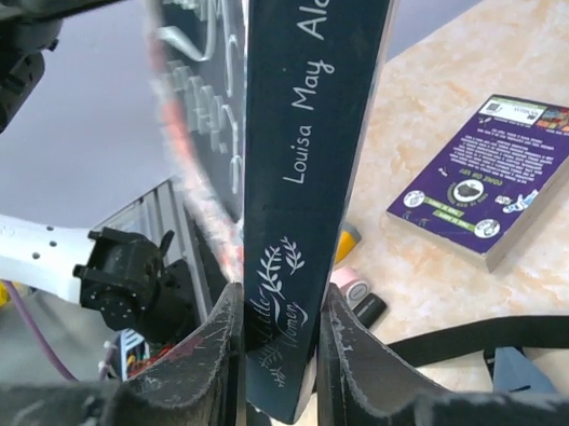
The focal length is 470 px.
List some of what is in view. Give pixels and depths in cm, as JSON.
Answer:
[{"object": "purple book", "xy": [495, 177], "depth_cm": 46.6}]

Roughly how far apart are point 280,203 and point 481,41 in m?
0.662

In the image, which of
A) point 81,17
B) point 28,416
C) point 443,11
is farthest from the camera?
point 443,11

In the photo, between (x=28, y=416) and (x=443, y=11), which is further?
(x=443, y=11)

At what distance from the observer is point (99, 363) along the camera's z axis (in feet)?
1.907

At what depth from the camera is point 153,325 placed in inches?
20.59

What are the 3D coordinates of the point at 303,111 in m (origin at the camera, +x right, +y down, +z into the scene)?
(0.003, -0.017, 0.080)

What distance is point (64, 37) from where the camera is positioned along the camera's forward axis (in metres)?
0.637

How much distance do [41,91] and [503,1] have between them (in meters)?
0.678

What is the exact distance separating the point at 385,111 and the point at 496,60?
0.508 feet

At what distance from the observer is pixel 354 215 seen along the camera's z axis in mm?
556

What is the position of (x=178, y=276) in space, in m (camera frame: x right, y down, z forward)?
(-0.141, 0.085, 0.626)

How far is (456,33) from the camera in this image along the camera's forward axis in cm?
68.7

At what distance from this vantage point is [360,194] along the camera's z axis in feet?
1.881

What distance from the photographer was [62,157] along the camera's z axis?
736 mm

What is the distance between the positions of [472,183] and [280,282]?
1.366 ft

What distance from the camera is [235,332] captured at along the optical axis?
104 millimetres

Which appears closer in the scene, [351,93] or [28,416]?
[28,416]
